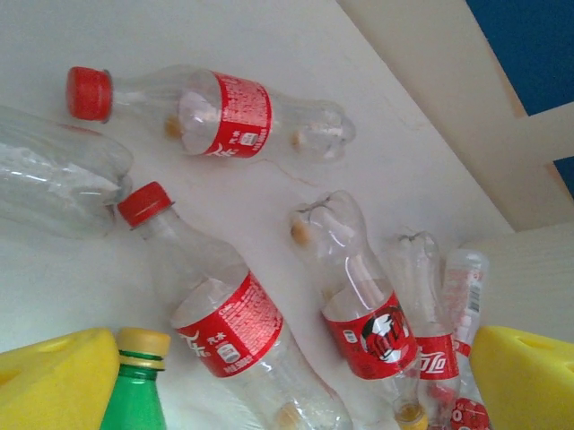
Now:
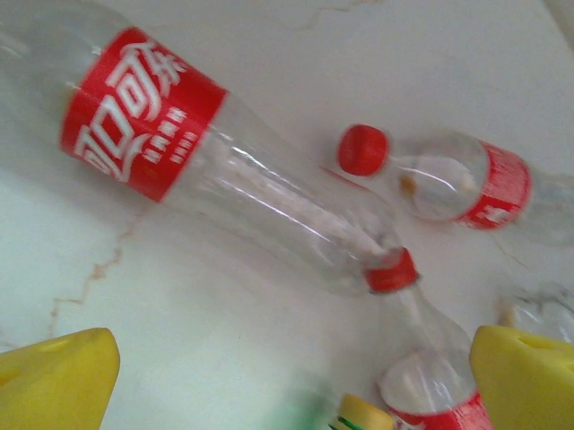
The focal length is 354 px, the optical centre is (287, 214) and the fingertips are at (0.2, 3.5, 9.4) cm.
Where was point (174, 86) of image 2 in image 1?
out of view
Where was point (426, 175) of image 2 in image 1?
[174, 111]
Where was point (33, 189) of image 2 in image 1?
out of view
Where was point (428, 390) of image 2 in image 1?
[194, 300]
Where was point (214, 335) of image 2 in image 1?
out of view
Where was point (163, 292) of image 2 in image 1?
out of view
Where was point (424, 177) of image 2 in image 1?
[174, 114]
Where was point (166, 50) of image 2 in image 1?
out of view
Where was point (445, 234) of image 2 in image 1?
[224, 168]
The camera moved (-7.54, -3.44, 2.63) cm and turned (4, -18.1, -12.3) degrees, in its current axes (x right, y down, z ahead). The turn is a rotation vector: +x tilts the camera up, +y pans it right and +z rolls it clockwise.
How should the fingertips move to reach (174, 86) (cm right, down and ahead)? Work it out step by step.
Match in image 1: out of view, so can't triangulate
Depth by eye ≈ 13.6 cm
Right of the camera = (x - centre x) × depth / focal length = (174 - 287) × 13.6 / 354 = -4.3 cm
Down from the camera = (y - centre y) × depth / focal length = (86 - 214) × 13.6 / 354 = -4.9 cm
Offset = (right, down, depth) - fingertips = (-4.3, -4.9, 13.6) - (0.2, 3.5, 9.4) = (-4.5, -8.4, 4.2) cm
Is that point where the fingertips would close? no
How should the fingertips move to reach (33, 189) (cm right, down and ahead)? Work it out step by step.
Match in image 1: out of view, so can't triangulate
Depth by eye ≈ 16.4 cm
Right of the camera = (x - centre x) × depth / focal length = (33 - 287) × 16.4 / 354 = -11.8 cm
Down from the camera = (y - centre y) × depth / focal length = (189 - 214) × 16.4 / 354 = -1.2 cm
Offset = (right, down, depth) - fingertips = (-11.8, -1.2, 16.4) - (0.2, 3.5, 9.4) = (-12.0, -4.7, 7.0) cm
Is that point where the fingertips would close? no
